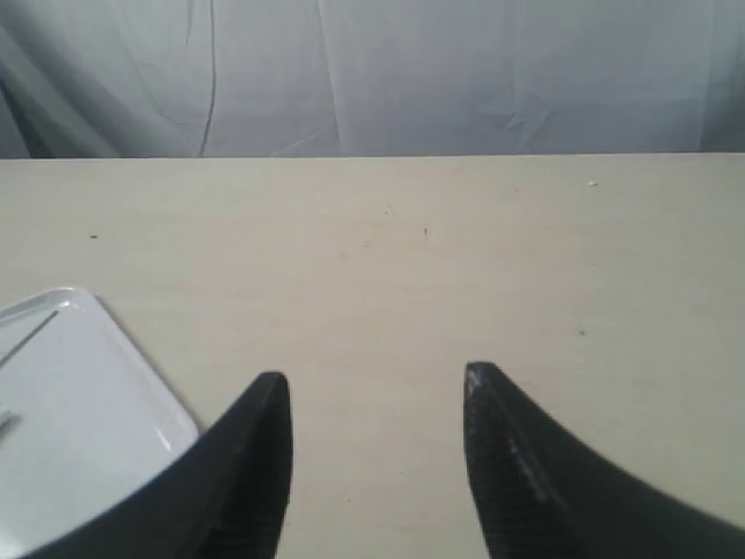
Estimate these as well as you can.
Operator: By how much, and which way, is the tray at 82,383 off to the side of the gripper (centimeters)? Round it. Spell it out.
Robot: nineteen centimetres left
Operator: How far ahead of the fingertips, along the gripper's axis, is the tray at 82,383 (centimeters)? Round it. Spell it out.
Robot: twenty-four centimetres
